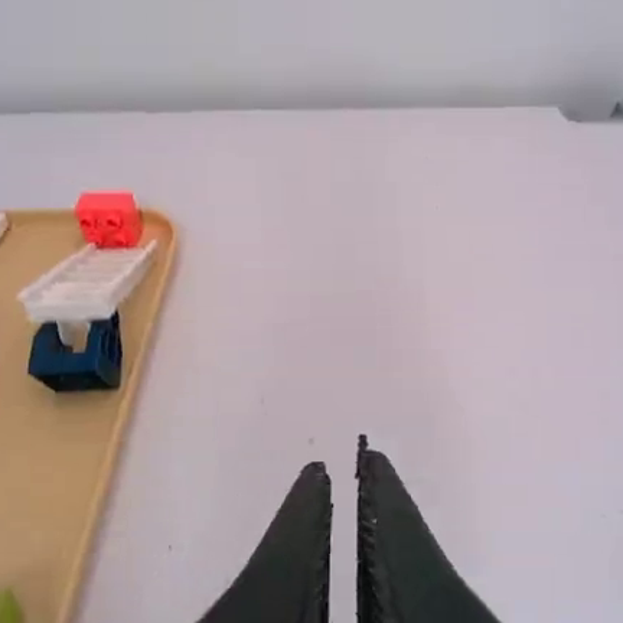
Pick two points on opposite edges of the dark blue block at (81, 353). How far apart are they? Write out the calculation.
Real size ≈ 4.2 cm
Edge pixels: (30, 359), (121, 350)
Size in the image = sqrt((121 - 30)^2 + (359 - 350)^2) = 91 px
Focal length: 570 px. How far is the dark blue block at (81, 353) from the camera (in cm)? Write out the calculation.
Depth = focal length * real size / size in the image = 570 * 4.2 / 91 = 26.3 cm
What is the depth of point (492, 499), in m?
0.247
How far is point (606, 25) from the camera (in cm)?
50.1
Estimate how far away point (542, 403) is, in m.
0.284
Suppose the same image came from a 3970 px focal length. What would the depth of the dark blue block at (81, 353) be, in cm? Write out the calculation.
Depth = focal length * real size / size in the image = 3970 * 4.2 / 91 = 183.2 cm
